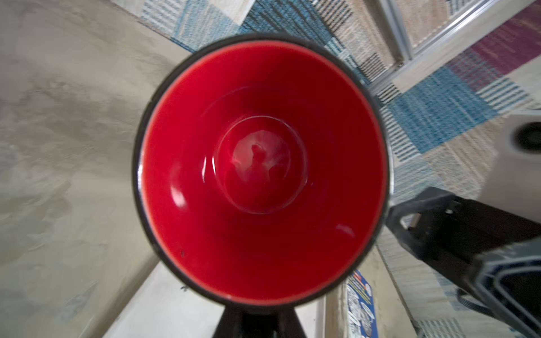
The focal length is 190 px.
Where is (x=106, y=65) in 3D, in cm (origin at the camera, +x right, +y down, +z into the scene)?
(-23.6, -14.1, 29.3)

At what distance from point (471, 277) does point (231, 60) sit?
0.531ft

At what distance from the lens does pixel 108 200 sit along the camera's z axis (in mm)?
210

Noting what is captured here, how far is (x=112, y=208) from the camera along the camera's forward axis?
20.9 centimetres

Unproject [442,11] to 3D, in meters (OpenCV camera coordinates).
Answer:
(0.560, -0.432, 0.578)

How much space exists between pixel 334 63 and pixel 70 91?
32.3cm

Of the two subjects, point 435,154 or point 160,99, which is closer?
point 160,99

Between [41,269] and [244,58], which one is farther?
[41,269]

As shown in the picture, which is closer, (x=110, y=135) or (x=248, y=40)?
(x=248, y=40)

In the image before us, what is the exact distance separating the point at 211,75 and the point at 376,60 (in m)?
0.814

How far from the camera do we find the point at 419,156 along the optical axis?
63.2cm

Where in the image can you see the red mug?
(261, 172)

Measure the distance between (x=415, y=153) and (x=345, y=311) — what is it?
0.561m

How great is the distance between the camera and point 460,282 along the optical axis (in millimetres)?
156

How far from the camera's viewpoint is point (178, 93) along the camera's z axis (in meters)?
0.064

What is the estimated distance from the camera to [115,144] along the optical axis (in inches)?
9.65

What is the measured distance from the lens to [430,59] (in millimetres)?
650

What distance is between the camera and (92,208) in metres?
0.198
